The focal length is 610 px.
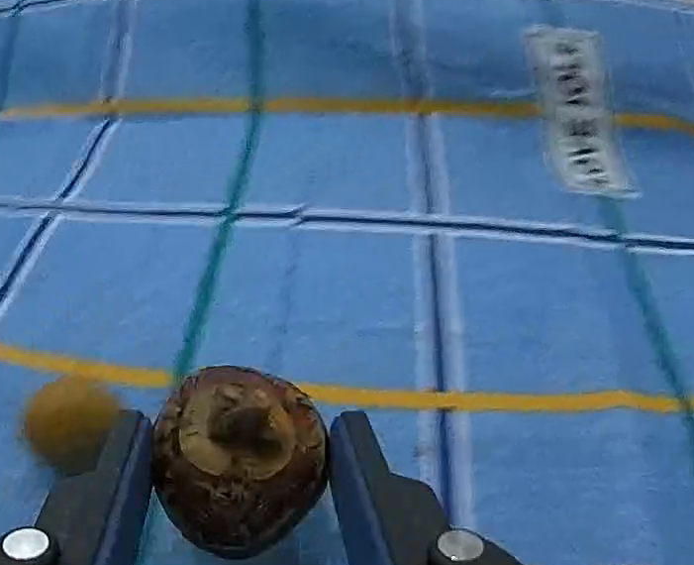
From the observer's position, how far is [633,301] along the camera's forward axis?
0.647 feet

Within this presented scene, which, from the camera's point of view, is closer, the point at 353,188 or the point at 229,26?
the point at 353,188

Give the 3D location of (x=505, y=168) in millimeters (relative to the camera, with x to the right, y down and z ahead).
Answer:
(69, -48, 253)

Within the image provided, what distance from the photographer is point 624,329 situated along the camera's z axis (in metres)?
0.187

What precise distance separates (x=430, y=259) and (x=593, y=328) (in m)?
0.062

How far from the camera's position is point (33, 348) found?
178 mm

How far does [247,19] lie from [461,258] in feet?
0.556

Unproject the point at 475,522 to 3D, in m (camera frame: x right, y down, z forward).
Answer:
(0.033, 0.058, 0.140)

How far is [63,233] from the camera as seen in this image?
0.222 metres

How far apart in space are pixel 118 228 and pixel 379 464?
0.533ft

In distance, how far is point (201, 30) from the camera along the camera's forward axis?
289mm

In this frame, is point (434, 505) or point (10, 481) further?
point (10, 481)

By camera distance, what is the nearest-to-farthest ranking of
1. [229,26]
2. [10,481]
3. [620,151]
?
1. [10,481]
2. [620,151]
3. [229,26]

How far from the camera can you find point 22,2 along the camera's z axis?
30.8cm

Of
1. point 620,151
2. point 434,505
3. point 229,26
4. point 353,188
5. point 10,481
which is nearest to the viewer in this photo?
point 434,505

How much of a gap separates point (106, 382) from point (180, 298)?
40 millimetres

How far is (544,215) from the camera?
0.231 metres

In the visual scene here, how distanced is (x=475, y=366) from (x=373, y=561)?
0.330 feet

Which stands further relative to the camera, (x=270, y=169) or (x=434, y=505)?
(x=270, y=169)

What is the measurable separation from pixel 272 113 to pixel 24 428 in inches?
7.50

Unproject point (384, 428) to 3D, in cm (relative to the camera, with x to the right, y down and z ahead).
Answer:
(1.1, 3.9, 16.1)

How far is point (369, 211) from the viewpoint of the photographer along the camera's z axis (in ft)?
0.758

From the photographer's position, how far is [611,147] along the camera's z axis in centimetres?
26.4
